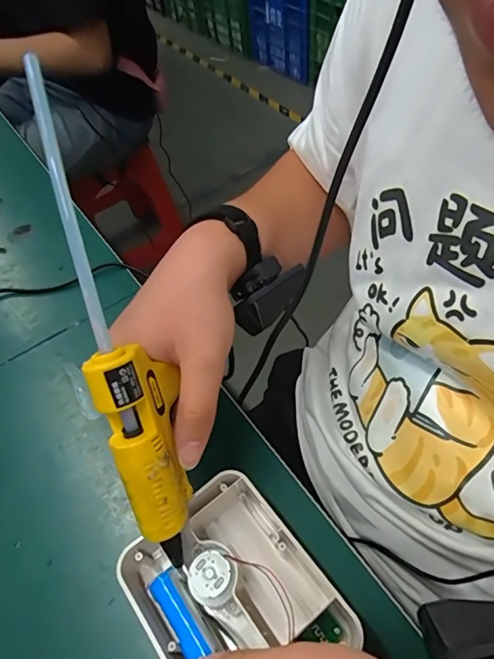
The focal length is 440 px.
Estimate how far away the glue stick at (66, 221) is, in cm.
24.0
